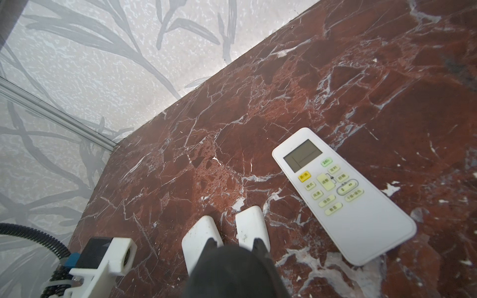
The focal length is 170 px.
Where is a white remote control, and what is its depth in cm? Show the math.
Pixel: (366, 225)
Opposite edges: (314, 214), (364, 176)
Size in the image = √((364 - 314)² + (214 - 176)²) = 63 px
Actual size ≈ 5.4 cm
Distance = focal length · actual size / size in the image = 170 · 5.4 / 63 = 14.6 cm
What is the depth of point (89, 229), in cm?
43.5
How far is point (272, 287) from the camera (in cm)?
6.0
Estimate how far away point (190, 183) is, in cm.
30.3
